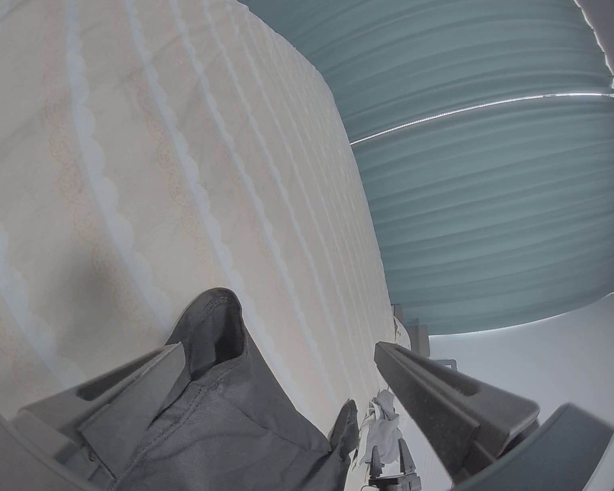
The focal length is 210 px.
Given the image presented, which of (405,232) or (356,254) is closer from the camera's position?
(356,254)

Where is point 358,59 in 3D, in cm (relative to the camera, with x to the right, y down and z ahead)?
(37.8, -119.7, 107.7)

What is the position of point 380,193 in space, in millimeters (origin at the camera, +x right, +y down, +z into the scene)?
(518, -356, 1413)

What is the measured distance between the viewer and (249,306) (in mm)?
202

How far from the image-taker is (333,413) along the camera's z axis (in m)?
0.344

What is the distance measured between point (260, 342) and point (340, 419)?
33.2cm

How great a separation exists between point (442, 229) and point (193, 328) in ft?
5.264

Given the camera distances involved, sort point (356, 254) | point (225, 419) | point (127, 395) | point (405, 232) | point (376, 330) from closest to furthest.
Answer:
point (127, 395) → point (225, 419) → point (356, 254) → point (376, 330) → point (405, 232)

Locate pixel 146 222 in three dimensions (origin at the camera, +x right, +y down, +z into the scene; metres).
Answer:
(-0.113, -0.016, 0.121)

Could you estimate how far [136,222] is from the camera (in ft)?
0.375

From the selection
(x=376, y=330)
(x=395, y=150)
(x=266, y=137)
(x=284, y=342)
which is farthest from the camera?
(x=395, y=150)

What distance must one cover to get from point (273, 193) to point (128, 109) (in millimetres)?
196

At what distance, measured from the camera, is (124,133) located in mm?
108

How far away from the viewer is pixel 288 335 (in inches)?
10.06

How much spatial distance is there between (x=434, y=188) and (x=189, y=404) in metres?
1.560

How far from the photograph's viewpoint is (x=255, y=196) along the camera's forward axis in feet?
0.793

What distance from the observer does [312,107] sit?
0.572 meters

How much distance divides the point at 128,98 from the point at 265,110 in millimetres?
234

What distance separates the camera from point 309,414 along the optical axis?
0.266 m

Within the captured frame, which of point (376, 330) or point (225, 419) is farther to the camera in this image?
point (376, 330)

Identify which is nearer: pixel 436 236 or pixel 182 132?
pixel 182 132

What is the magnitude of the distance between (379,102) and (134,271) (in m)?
1.526

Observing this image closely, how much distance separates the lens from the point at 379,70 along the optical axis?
1070mm
